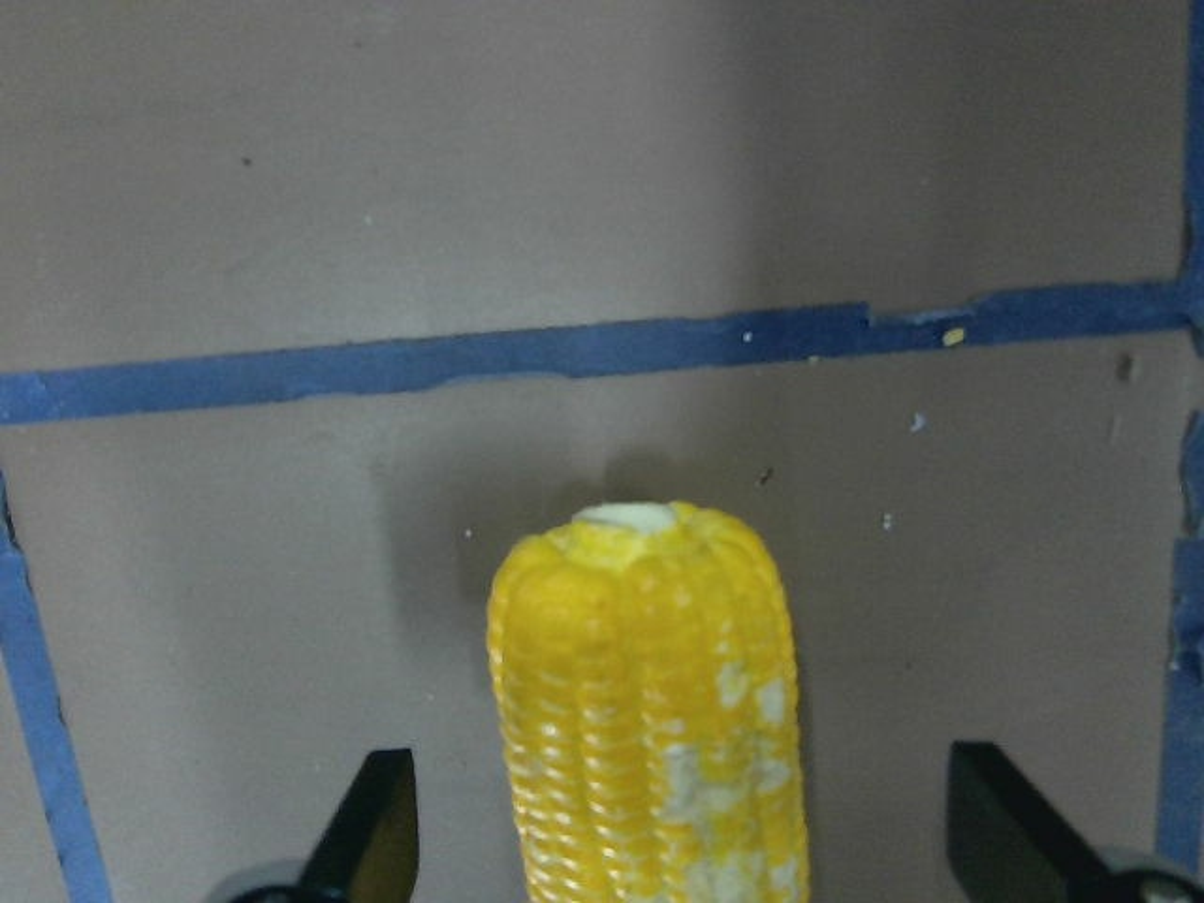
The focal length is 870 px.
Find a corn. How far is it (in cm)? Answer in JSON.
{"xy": [642, 648], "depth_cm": 13.4}
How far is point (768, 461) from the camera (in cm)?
17.2
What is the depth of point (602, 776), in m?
0.136
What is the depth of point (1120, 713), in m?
0.183
